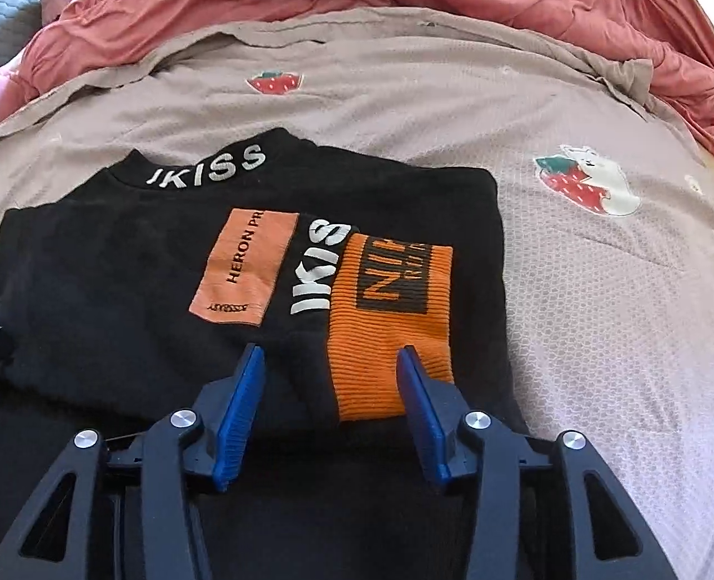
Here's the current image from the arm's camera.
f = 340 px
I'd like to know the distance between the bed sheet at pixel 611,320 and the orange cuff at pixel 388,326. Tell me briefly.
They're about 13.6 cm apart.
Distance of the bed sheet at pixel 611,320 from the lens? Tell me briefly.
It's about 15.7 cm away.
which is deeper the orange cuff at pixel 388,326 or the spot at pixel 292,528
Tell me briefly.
The orange cuff at pixel 388,326, it's more distant.
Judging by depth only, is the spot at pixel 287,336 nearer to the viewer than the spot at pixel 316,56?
Yes.
